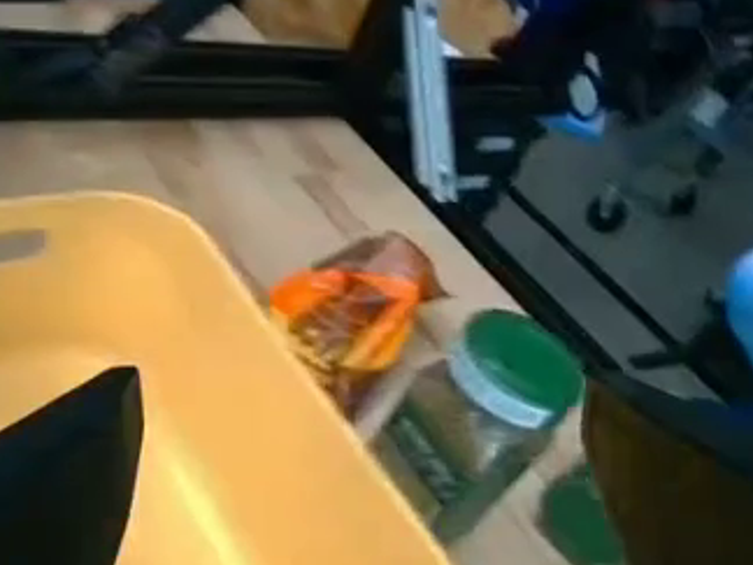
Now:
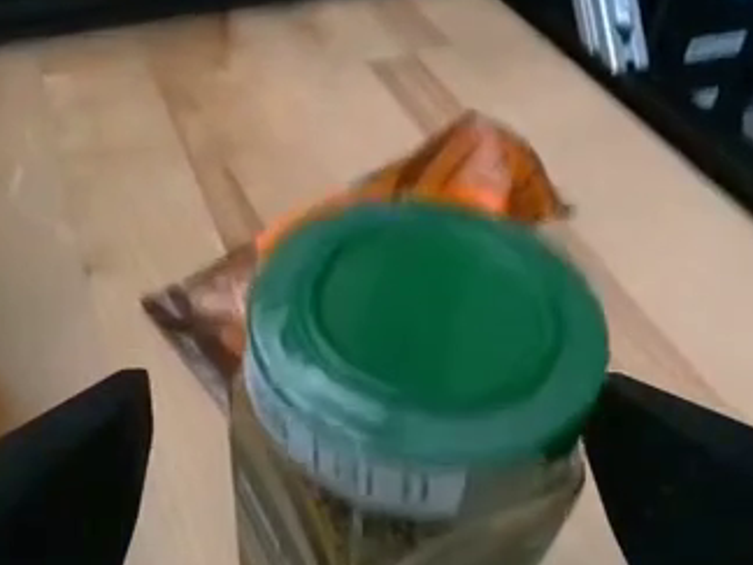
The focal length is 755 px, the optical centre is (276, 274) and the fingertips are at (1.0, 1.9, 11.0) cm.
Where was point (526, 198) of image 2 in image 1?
[425, 287]
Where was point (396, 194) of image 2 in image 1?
[352, 276]
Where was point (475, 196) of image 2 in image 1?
[403, 283]
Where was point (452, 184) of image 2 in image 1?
[388, 275]
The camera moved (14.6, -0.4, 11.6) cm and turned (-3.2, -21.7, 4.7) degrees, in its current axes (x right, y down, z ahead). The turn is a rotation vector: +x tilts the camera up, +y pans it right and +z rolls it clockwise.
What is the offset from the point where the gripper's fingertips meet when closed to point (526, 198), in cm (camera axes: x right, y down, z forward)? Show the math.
Match in image 1: (425, 287)
Lens distortion: small
With the camera's turn undone = (425, 287) rotated by (3.2, 21.7, -4.7) degrees = (763, 215)
Shift in x = 763 - 526 = 237 px
Pixels from centre = 763 - 276 = 487 px
Depth = (focal length · move right - pixels from centre · move ahead) / shift = (755 · 14.6 - 487 · 11.6) / 237 = (11023 - 5649.2) / 237 = 5373.8 / 237 = 22.7 cm
Right of the camera = (x - centre x) · depth / focal length = (526 - 276) · 22.7 / 755 = 7.5 cm
Down from the camera = (y - centre y) · depth / focal length = (198 - 274) · 22.7 / 755 = -2.3 cm
Offset = (right, down, depth) - fingertips = (7.5, -2.3, 22.7) - (1.0, 1.9, 11.0) = (6.5, -4.2, 11.7) cm
Would the fingertips close on that exact spot? no
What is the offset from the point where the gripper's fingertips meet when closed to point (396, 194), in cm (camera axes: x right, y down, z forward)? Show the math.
Match in image 1: (352, 276)
Lens distortion: small
With the camera's turn undone = (352, 276) rotated by (3.2, 21.7, -4.7) degrees = (666, 211)
Shift in x = 666 - 396 = 270 px
Pixels from centre = 666 - 276 = 390 px
Depth = (focal length · move right - pixels from centre · move ahead) / shift = (755 · 14.6 - 390 · 11.6) / 270 = (11023 - 4524) / 270 = 6499 / 270 = 24.1 cm
Right of the camera = (x - centre x) · depth / focal length = (396 - 276) · 24.1 / 755 = 3.8 cm
Down from the camera = (y - centre y) · depth / focal length = (194 - 274) · 24.1 / 755 = -2.6 cm
Offset = (right, down, depth) - fingertips = (3.8, -2.6, 24.1) - (1.0, 1.9, 11.0) = (2.8, -4.5, 13.1) cm
Would the fingertips close on that exact spot? no
